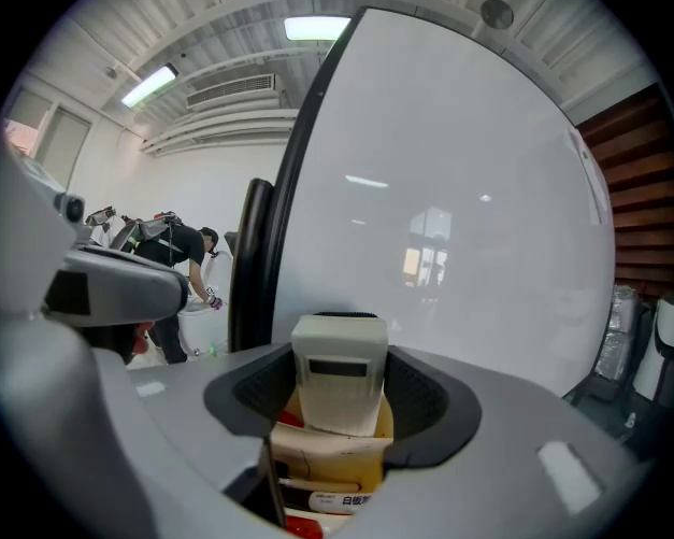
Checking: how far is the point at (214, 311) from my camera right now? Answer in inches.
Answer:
58.7
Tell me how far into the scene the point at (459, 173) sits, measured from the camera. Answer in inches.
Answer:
4.5
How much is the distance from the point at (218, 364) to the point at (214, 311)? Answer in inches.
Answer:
76.6
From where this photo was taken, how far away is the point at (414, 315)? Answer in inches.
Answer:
4.9
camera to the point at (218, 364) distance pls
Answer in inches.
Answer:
2.5
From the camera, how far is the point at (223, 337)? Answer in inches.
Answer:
59.4
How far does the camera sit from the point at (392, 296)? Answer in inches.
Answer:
4.9
